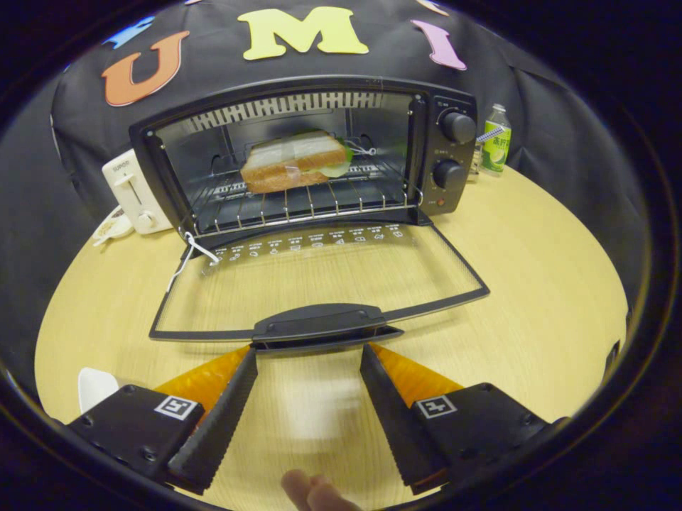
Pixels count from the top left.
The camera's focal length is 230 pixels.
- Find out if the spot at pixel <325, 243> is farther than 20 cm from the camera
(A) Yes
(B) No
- A
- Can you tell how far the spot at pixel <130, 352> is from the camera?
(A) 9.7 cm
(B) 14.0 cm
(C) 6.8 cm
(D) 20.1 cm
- B
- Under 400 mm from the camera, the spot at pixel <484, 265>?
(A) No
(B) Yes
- B
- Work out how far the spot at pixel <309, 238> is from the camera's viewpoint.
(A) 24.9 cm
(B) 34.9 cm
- A
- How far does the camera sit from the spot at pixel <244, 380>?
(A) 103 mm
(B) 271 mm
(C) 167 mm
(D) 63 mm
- A
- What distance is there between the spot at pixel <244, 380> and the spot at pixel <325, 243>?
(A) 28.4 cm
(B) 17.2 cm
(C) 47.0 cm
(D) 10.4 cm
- B
